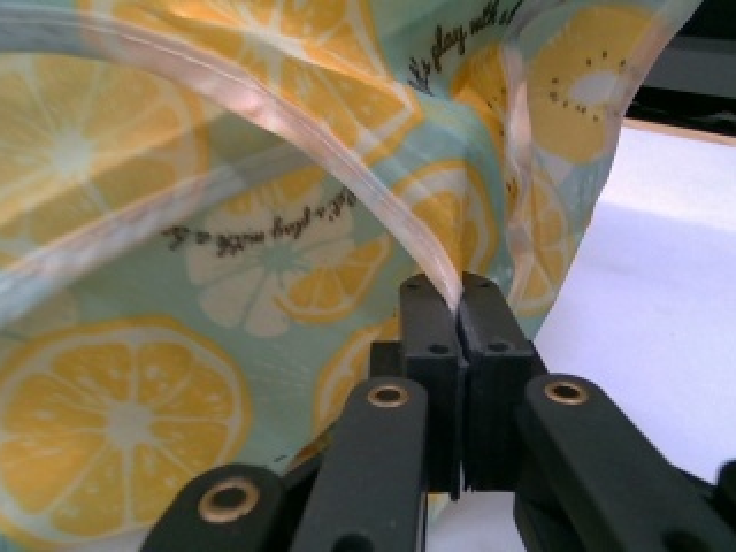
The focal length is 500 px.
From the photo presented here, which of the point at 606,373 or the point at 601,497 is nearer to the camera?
the point at 601,497

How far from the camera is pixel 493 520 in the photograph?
0.16 meters

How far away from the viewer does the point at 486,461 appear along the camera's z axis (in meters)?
0.08

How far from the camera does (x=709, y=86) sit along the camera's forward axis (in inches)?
54.83

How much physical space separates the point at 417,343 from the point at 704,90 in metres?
1.75

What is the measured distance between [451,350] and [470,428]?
0.042 feet

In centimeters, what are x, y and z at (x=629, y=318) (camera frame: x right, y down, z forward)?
(11.8, 1.9, 21.7)

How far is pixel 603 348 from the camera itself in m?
0.21

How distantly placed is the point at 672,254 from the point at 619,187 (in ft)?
0.21

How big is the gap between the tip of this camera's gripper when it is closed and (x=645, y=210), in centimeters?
22.1

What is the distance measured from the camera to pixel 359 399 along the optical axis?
69mm

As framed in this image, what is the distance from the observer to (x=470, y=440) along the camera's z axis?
0.08 m

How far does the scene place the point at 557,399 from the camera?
6.8 cm

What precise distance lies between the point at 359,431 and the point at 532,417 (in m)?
0.02

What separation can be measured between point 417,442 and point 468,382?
2.3 centimetres

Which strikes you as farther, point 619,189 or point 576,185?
point 619,189

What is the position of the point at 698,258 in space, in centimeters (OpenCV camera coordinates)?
(16.7, -0.9, 24.1)

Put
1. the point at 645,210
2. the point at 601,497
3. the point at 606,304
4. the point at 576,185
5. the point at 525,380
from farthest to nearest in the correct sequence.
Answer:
the point at 645,210 > the point at 606,304 > the point at 576,185 > the point at 525,380 > the point at 601,497

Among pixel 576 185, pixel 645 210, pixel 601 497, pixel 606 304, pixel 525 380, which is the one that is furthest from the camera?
pixel 645 210

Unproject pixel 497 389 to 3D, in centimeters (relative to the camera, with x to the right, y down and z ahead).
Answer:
(2.0, 1.8, 7.6)

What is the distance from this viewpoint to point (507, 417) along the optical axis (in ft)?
0.25

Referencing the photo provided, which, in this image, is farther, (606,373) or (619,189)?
(619,189)

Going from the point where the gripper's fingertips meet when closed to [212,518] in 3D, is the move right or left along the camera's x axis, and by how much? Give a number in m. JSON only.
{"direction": "left", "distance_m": 0.033}

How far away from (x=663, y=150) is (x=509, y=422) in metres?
0.32

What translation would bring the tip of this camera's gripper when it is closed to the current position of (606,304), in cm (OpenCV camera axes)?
(9.4, 0.7, 11.3)

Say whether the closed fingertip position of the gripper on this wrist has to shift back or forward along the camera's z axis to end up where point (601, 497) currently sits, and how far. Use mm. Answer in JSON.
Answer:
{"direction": "back", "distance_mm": 61}

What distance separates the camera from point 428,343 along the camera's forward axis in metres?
0.08
